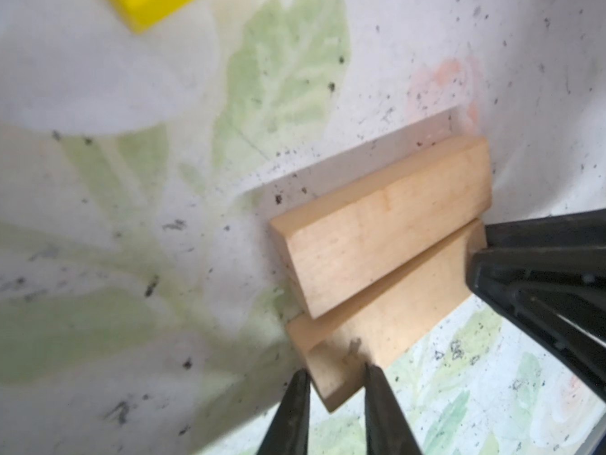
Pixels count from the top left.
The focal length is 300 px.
What's the distance to the spot at (x=574, y=131) from the camera position? Round it.
14 cm

Give the depth of the spot at (x=290, y=181) relative to the camera. Round it.
9 cm

Estimate how far from the lens the spot at (x=403, y=50) is. Round it.
9 cm

If I drew a straight line from the spot at (x=392, y=119) to the spot at (x=301, y=313), how long would it be? Round it.
6 cm

Which lies at a shorter distance from the camera: the spot at (x=301, y=313) or the spot at (x=147, y=219)?
The spot at (x=147, y=219)

Could you work out the distance between the spot at (x=574, y=131) and the spot at (x=290, y=181)? Round it.
15 cm

Along the viewing direction, how far away is the spot at (x=254, y=356)? Round it.
9 cm

